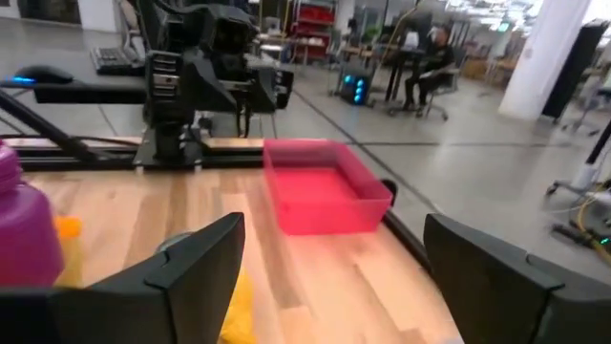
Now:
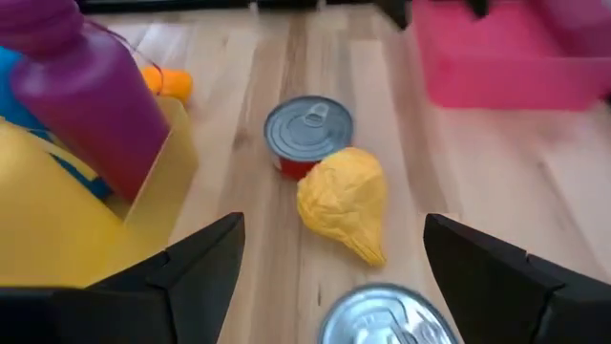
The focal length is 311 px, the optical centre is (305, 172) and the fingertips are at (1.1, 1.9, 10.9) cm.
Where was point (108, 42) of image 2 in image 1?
[32, 194]
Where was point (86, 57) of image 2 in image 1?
[11, 204]
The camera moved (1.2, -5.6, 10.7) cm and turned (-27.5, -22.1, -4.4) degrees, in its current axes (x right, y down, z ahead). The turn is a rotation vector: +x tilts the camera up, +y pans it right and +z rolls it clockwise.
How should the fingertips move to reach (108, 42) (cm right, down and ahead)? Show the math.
In image 1: (32, 194)
Lens distortion: small
With the camera's turn undone = (32, 194) rotated by (27.5, 22.1, 4.4) degrees = (188, 33)
Disparity in x = 188 - 108 = 80 px
Pixels from centre = 188 - 305 = -117 px
Depth = (focal length * move right - pixels from centre * move ahead) / disparity = (311 * 1.2 - (-117) * 10.7) / 80 = (373.2 - (-1251.9)) / 80 = 1625.1 / 80 = 20.3 cm
Right of the camera ~ -13.1 cm
Down from the camera ~ -8.6 cm
Offset = (right, down, depth) - fingertips = (-13.1, -8.6, 20.3) - (1.1, 1.9, 10.9) = (-14.2, -10.5, 9.4) cm
If I closed now, would that point be between the fingertips? no
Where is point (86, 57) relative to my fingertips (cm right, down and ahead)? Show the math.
In image 1: (11, 204)
Lens distortion: small
With the camera's turn undone = (11, 204) rotated by (27.5, 22.1, 4.4) degrees = (176, 42)
Disparity in x = 176 - 86 = 90 px
Pixels from centre = 176 - 305 = -129 px
Depth = (focal length * move right - pixels from centre * move ahead) / disparity = (311 * 1.2 - (-129) * 10.7) / 90 = (373.2 - (-1380.3)) / 90 = 1753.5 / 90 = 19.5 cm
Right of the camera ~ -14.0 cm
Down from the camera ~ -7.3 cm
Offset = (right, down, depth) - fingertips = (-14.0, -7.3, 19.5) - (1.1, 1.9, 10.9) = (-15.1, -9.2, 8.6) cm
If I closed now, would that point be between the fingertips? no
